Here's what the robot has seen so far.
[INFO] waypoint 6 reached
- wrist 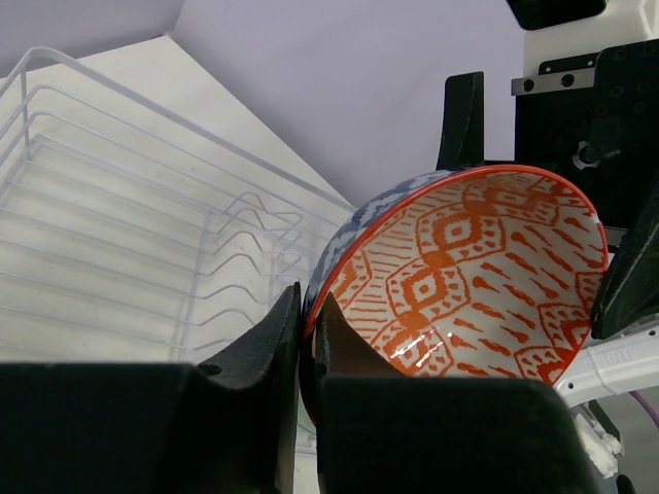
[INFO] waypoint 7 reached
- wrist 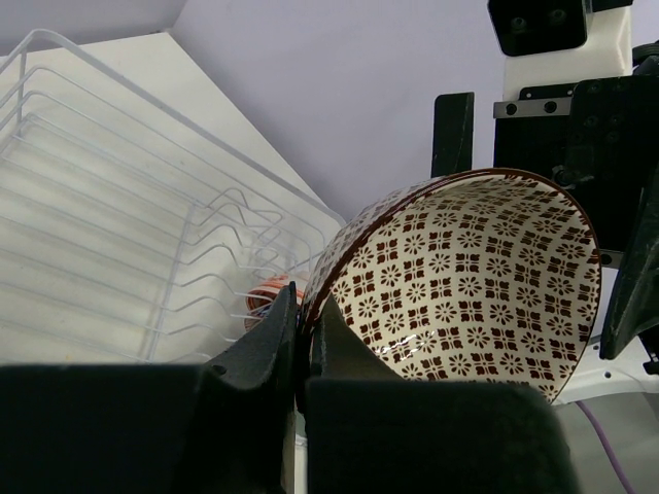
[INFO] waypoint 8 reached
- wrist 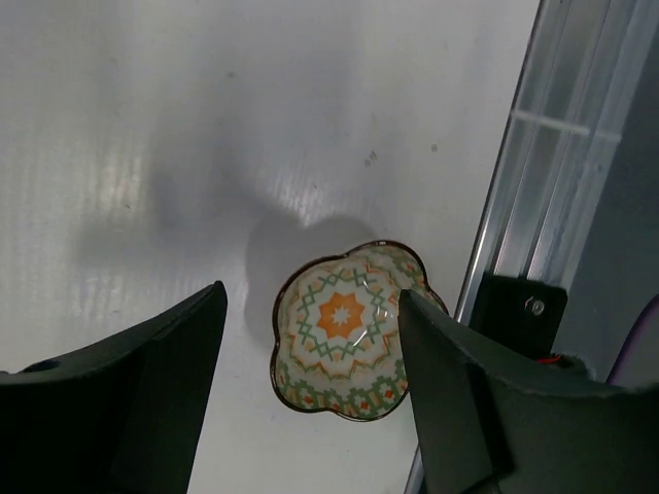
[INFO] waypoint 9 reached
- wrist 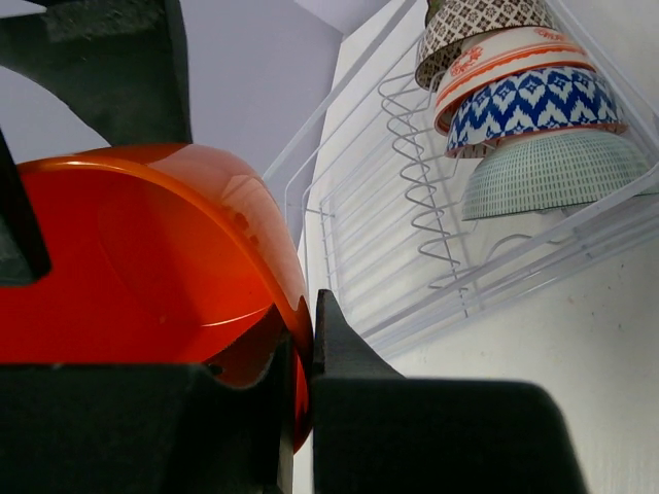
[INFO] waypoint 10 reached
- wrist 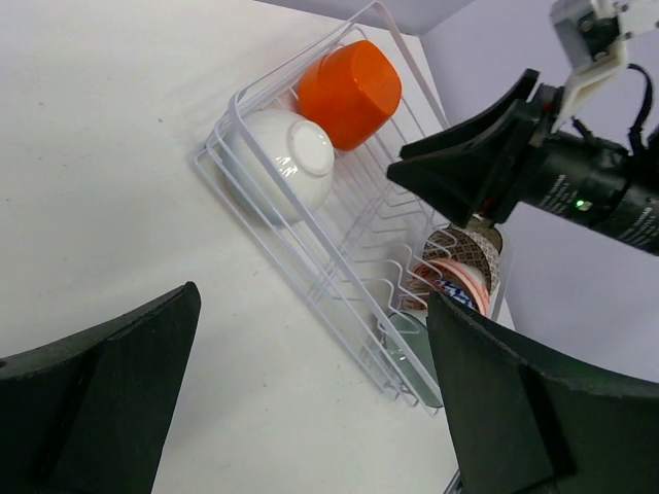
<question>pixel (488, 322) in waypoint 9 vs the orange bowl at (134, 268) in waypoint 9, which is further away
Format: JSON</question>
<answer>{"result": "pixel (488, 322) in waypoint 9"}</answer>
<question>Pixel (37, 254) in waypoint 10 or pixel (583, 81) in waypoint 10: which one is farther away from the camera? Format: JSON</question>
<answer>{"result": "pixel (37, 254) in waypoint 10"}</answer>
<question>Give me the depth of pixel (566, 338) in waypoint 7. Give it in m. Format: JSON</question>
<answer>{"result_m": 0.165}</answer>
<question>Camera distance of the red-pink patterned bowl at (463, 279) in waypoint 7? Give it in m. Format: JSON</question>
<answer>{"result_m": 0.182}</answer>
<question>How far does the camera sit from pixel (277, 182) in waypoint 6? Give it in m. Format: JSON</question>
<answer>{"result_m": 0.654}</answer>
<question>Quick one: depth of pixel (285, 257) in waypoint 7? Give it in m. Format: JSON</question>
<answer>{"result_m": 0.626}</answer>
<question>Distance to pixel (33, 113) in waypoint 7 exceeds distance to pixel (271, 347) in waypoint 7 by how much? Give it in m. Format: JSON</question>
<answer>{"result_m": 0.357}</answer>
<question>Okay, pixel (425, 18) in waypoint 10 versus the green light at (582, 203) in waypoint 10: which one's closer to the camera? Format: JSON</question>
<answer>{"result": "green light at (582, 203) in waypoint 10"}</answer>
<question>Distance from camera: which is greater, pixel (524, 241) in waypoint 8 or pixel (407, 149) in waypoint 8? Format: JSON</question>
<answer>{"result": "pixel (524, 241) in waypoint 8"}</answer>
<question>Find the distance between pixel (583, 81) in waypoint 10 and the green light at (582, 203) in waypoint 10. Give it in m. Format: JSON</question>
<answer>{"result_m": 0.082}</answer>
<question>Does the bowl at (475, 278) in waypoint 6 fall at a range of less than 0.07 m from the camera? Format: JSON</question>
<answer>{"result": false}</answer>
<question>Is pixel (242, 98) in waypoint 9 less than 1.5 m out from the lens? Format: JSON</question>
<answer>{"result": true}</answer>
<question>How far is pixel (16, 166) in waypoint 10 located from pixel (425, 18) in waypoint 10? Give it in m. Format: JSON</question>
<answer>{"result_m": 0.726}</answer>
